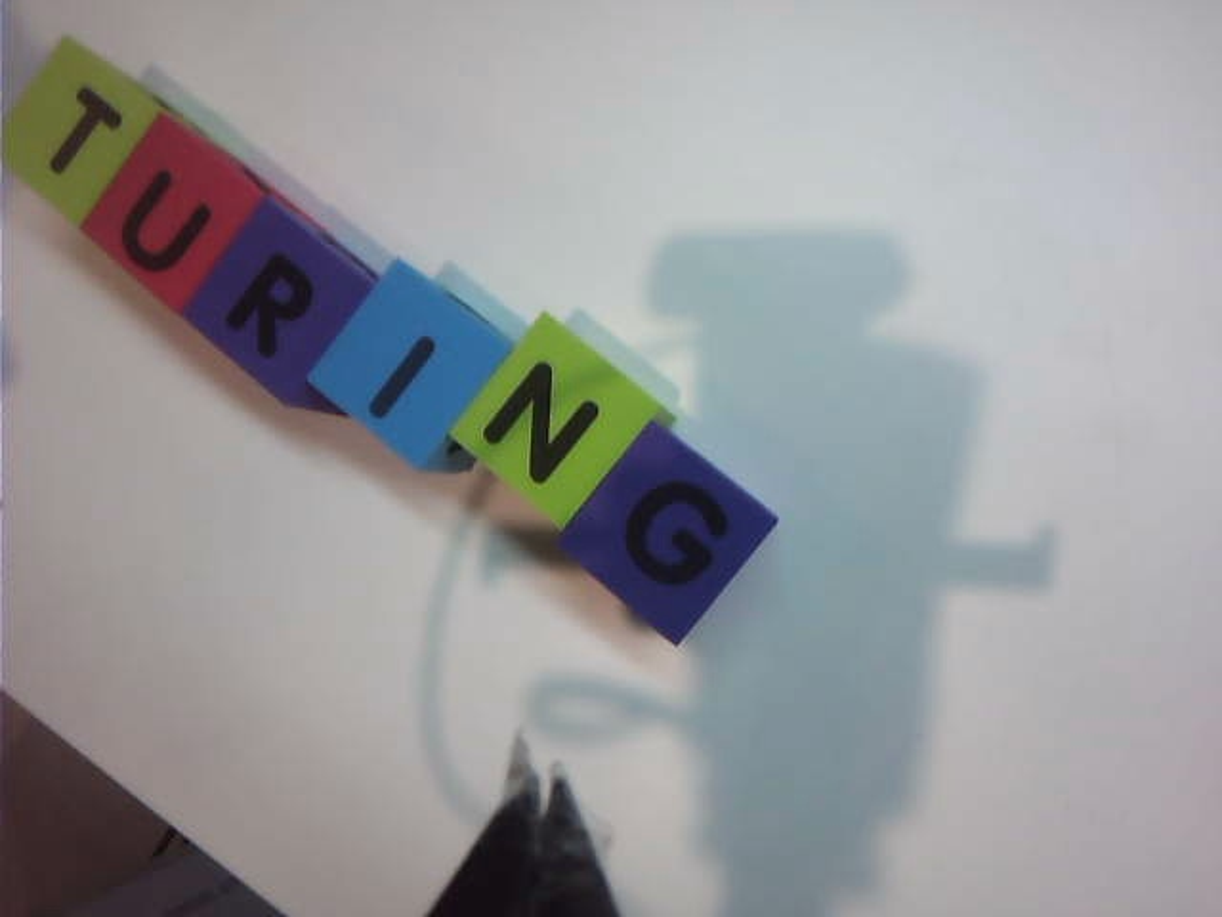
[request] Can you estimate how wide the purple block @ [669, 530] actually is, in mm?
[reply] Around 49 mm across.
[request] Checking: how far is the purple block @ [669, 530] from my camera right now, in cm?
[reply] Approximately 26.6 cm.
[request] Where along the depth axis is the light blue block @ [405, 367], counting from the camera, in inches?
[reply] 11.1 in, roughly.
